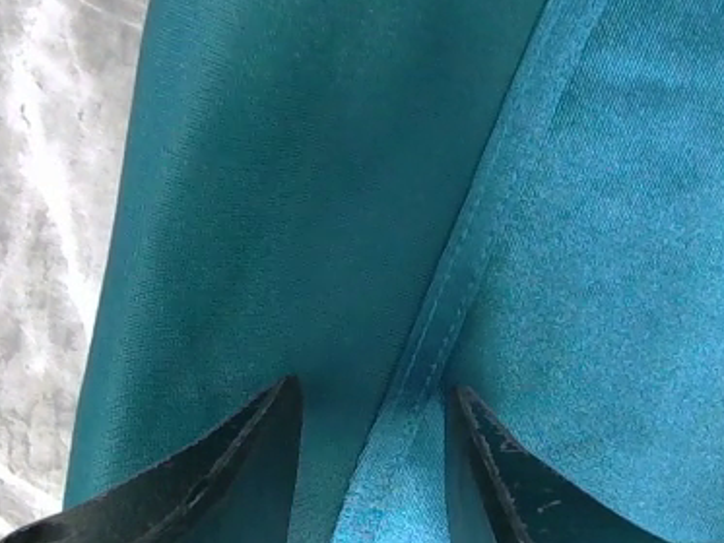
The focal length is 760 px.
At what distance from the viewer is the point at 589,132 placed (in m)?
0.138

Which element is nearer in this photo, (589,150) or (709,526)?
(589,150)

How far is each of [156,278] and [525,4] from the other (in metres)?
0.080

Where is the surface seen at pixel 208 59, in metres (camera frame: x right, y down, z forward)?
(-0.025, -0.035, 0.128)

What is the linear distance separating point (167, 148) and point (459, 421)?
0.068 meters

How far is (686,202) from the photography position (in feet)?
0.466

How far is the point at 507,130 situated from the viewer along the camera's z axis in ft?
0.443

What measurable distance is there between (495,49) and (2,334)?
0.370 feet

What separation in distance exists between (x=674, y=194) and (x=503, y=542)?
9.2cm

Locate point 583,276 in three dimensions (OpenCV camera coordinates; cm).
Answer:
(4.3, 0.1, 14.6)

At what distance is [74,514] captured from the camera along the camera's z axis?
82mm

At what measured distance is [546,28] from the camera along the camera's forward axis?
0.425ft

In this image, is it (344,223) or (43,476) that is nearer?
(344,223)

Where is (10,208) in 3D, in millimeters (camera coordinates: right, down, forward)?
(-68, -12, 151)

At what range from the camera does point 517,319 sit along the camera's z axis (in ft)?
0.488

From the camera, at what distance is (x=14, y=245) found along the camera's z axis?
153 mm

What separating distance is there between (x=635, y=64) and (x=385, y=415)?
0.082m

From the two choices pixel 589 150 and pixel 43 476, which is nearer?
pixel 589 150

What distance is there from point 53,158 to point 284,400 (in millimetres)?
64

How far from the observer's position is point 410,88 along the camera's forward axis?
0.435 ft

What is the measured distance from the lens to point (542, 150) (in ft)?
0.453
